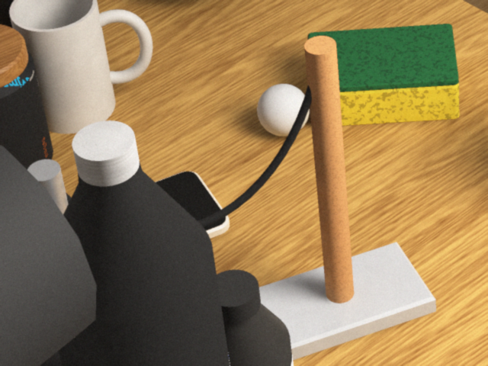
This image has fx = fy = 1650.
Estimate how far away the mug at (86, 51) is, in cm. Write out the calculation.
True size ≈ 9.1 cm
Edge pixels: (36, 69), (147, 30)
Size in pixels = √((147 − 36)² + (69 − 30)²) = 118 px
Depth = focal length × true size ÷ size in pixels = 1650 × 9.1 ÷ 118 = 127.2 cm
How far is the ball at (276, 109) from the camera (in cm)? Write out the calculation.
True size ≈ 3.9 cm
Edge pixels: (268, 131), (287, 84)
Size in pixels = √((287 − 268)² + (131 − 84)²) = 51 px
Depth = focal length × true size ÷ size in pixels = 1650 × 3.9 ÷ 51 = 126.2 cm
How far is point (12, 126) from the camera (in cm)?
121.0
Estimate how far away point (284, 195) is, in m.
1.216
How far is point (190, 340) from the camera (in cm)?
82.8
